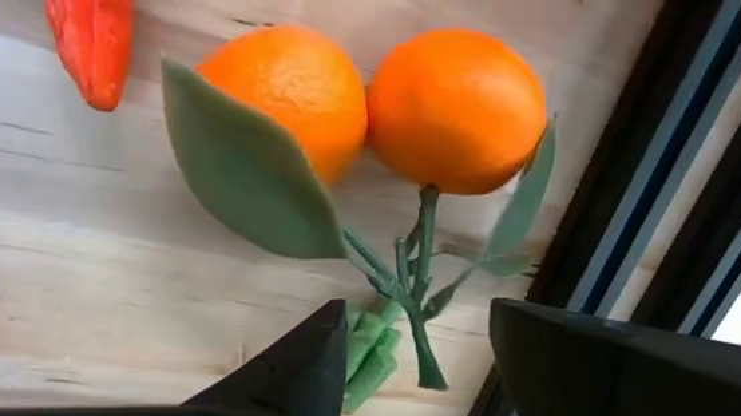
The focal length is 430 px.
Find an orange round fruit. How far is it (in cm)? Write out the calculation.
Position in the image: (456, 91)
Endpoints: (376, 71), (533, 149)
Span in pixels = √((533 − 376)² + (149 − 71)²) = 175 px
Physical span ≈ 4.1 cm
Distance = focal length × physical span / span in pixels = 430 × 4.1 / 175 = 10.1 cm
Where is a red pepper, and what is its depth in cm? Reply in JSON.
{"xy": [90, 22], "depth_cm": 9.2}
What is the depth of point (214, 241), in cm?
12.3
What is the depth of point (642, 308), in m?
0.169
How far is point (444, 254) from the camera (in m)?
0.140
